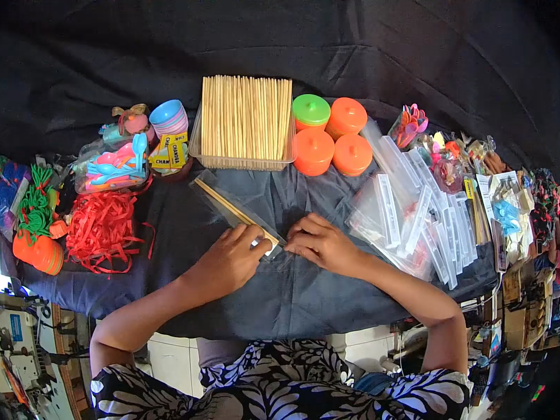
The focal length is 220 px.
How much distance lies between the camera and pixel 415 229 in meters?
0.383

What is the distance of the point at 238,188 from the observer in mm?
403

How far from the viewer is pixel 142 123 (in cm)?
37.4

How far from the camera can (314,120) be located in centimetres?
40.8

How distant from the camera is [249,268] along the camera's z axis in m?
0.292

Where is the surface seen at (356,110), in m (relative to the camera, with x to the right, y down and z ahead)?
(0.166, -0.211, 0.405)

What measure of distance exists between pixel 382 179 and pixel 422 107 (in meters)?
0.292

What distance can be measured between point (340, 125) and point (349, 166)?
0.090 metres

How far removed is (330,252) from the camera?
1.031ft

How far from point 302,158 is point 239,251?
214 mm

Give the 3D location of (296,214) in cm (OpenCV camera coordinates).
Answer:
(3.0, 0.9, 39.8)

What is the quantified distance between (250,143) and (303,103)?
5.48 inches

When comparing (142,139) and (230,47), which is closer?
(230,47)

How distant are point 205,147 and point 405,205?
1.424 ft

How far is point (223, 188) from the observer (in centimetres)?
39.7

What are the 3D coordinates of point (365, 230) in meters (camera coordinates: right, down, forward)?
(0.166, 0.040, 0.392)

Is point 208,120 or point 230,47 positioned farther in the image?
point 208,120

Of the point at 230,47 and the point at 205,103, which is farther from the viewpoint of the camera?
the point at 205,103

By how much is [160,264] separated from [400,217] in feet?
1.585

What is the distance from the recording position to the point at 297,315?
12.55 inches

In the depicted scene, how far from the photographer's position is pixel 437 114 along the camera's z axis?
47.3 centimetres
